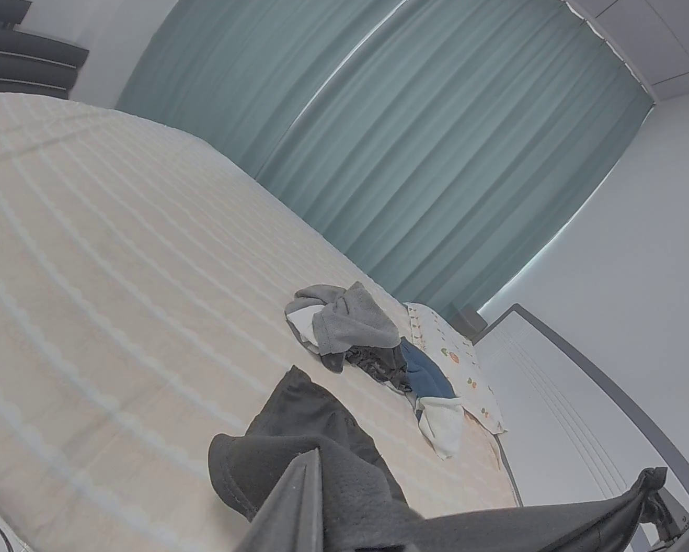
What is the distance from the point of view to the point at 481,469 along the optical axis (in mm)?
597

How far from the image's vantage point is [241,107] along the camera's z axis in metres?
1.65

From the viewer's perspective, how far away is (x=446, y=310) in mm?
1765

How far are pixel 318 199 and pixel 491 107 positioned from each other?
1225mm

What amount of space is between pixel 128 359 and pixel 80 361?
0.05 metres

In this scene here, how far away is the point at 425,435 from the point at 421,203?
4.567 feet

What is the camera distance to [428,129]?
1541mm

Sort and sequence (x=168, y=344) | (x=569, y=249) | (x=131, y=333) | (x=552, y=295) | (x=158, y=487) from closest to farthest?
1. (x=158, y=487)
2. (x=131, y=333)
3. (x=168, y=344)
4. (x=552, y=295)
5. (x=569, y=249)

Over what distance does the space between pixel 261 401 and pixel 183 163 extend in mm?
927

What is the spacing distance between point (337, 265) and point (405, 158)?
876mm

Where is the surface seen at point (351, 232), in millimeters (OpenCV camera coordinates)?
(42, -278, 1743)

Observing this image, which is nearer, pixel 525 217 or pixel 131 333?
pixel 131 333

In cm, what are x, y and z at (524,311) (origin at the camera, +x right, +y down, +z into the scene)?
(92.9, 15.2, 125.9)

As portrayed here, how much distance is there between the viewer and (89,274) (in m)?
0.28

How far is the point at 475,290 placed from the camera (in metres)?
1.71

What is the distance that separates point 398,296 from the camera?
71.29 inches

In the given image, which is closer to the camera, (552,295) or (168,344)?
(168,344)

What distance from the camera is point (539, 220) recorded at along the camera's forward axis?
1545mm

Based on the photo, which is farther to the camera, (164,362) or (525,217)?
(525,217)

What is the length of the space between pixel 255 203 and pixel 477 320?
4.577ft

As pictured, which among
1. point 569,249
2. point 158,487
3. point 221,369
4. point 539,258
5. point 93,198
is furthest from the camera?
point 539,258

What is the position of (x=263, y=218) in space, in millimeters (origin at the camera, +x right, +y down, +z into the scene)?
(-296, -219, 985)

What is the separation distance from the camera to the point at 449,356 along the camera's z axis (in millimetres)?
890
